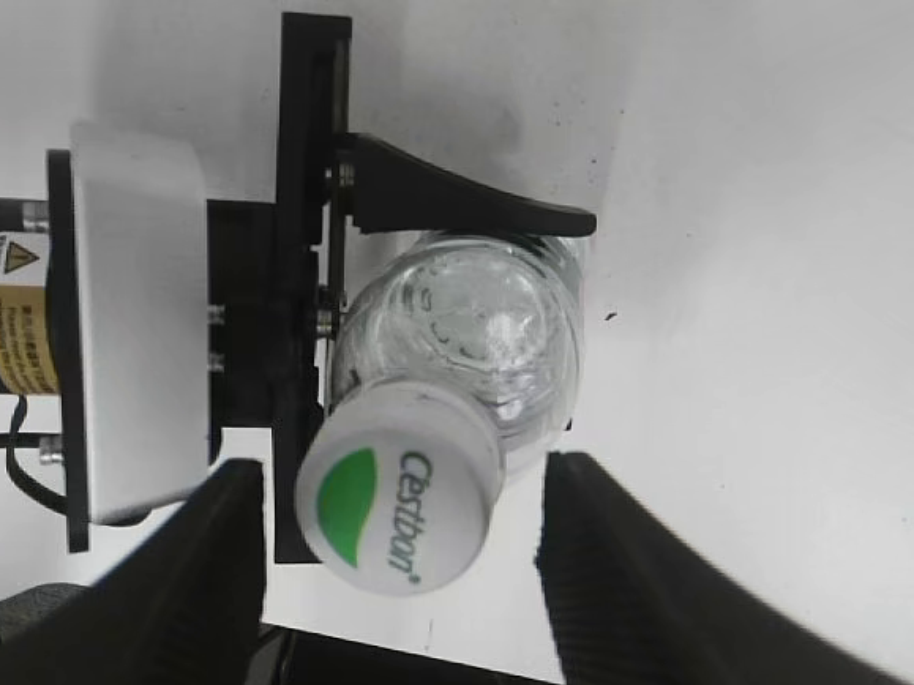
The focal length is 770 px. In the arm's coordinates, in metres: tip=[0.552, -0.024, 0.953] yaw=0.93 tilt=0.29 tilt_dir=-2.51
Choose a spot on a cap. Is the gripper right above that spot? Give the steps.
Cap: at (397, 509)
Where the gripper would land: (405, 512)
Error right in the picture ≈ -0.001 m
Error up in the picture ≈ 0.002 m
Picture right, in the arm's axes = (cos(yaw), sin(yaw)) = (cos(0.93), sin(0.93)) = (0.598, 0.802)
Picture up, in the arm's axes = (-sin(yaw), cos(yaw)) = (-0.802, 0.598)
Move = error right * picture right + error up * picture up = -0.001 * (0.598, 0.802) + 0.002 * (-0.802, 0.598) = (-0.002, 0.000) m
Target = tip + move = (0.552, -0.024) + (-0.002, 0.000) = (0.550, -0.024) m
Distance to move = sqrt((-0.002)^2 + 0.000^2) = 0.002 m
Lined up (within 0.02 m)? 0.002 < 0.02, so yes
